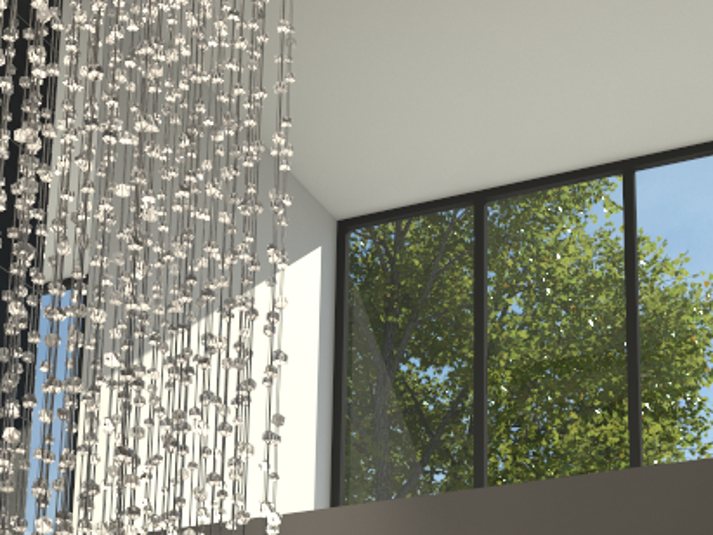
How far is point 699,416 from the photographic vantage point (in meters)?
7.66

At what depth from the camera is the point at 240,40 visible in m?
4.83

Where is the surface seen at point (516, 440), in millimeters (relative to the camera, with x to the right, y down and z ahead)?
(857, 911, 8059)

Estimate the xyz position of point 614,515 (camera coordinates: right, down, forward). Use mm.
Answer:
(900, 842, 5144)

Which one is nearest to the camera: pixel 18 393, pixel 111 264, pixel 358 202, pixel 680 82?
pixel 18 393

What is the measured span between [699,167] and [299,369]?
2.41m

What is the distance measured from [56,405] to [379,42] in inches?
99.0

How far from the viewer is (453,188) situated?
882cm

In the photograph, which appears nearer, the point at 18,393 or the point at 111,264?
the point at 18,393

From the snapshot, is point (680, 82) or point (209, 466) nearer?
point (209, 466)

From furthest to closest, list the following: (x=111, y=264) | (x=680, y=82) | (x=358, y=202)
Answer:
(x=358, y=202)
(x=680, y=82)
(x=111, y=264)

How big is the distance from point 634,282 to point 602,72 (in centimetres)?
110

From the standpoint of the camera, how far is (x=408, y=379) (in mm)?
8519

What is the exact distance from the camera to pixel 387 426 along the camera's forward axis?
845 centimetres

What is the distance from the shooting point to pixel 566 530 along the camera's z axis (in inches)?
205

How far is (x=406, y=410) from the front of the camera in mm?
8443

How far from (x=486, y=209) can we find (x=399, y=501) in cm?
348

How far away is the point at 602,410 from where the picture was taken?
7.91 metres

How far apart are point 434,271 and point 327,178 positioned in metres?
0.79

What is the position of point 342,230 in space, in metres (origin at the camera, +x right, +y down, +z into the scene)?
(-0.08, -0.20, 9.13)

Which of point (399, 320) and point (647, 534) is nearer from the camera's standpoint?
point (647, 534)

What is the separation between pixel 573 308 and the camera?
27.1 ft

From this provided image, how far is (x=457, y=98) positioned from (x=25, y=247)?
4336 mm
